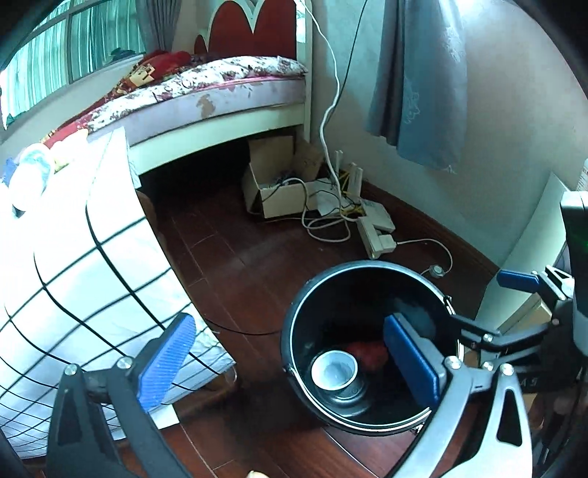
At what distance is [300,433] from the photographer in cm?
33.3

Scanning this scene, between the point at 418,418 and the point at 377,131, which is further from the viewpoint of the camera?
the point at 377,131

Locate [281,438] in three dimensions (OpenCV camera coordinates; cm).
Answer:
(-1.1, 36.1, 32.6)

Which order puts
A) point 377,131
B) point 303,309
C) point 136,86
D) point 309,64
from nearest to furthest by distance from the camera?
point 303,309 < point 377,131 < point 309,64 < point 136,86

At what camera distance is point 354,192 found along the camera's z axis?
764mm

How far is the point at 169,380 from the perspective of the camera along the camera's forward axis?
7.6 cm

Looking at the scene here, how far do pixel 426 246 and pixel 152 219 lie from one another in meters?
0.866

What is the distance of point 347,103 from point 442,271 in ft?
2.223

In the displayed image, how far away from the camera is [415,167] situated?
630mm

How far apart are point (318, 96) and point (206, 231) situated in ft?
2.288

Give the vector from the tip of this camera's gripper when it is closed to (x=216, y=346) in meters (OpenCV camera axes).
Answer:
(-0.073, 0.064, 0.082)

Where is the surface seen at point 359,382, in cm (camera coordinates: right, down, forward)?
(14.6, 26.2, 38.1)

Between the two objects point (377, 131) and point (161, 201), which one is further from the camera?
point (161, 201)

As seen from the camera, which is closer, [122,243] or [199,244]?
[122,243]

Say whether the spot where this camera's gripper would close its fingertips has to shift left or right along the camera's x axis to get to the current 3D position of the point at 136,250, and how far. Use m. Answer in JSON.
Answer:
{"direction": "left", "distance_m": 0.082}

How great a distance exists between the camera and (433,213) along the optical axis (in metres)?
0.651

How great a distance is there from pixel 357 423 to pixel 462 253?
694mm

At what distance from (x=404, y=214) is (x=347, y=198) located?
0.723ft

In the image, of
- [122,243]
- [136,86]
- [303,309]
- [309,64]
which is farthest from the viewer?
[136,86]

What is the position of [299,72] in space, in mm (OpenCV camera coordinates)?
(48, -682, 657)

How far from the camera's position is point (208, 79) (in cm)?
52.4

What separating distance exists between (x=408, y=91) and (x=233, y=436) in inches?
33.06

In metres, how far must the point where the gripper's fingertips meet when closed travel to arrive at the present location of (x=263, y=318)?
0.417

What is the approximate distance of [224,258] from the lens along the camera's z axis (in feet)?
2.172

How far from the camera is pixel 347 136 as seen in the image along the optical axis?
0.784 meters

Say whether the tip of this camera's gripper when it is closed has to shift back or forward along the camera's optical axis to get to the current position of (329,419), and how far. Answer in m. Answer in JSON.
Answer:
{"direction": "forward", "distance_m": 0.041}

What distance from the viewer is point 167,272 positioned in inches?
4.94
